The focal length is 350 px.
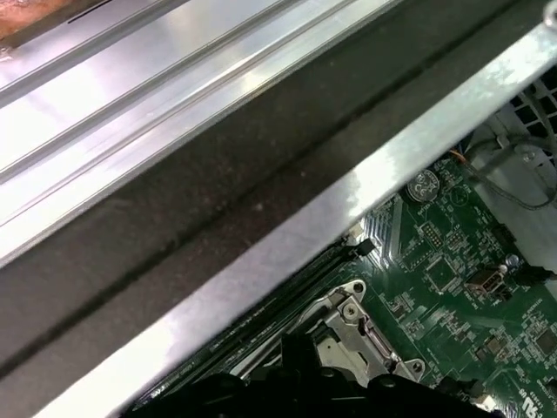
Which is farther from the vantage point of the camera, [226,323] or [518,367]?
[518,367]

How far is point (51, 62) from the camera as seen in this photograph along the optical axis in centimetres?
20.0

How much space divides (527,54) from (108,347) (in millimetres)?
63

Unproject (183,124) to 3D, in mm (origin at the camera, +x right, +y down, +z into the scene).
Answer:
(-58, -53, 208)

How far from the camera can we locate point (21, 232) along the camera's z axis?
0.189 metres

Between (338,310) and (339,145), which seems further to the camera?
(338,310)

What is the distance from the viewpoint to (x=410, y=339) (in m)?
0.193

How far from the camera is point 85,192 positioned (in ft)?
0.644

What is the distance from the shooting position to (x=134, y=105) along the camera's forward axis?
20.5 centimetres

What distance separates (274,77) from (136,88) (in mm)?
85

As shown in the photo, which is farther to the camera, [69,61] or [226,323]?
[69,61]

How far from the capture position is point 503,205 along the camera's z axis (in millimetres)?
226

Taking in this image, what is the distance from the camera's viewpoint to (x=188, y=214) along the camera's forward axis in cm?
3.6

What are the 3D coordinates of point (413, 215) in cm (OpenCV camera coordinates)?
(7.9, 0.2, 20.2)

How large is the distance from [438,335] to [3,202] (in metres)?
0.257

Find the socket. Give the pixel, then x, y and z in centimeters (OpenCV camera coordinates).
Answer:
(348,317), at (3.7, 5.6, 18.3)

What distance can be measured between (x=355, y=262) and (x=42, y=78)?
8.27 inches

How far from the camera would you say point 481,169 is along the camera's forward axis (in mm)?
229
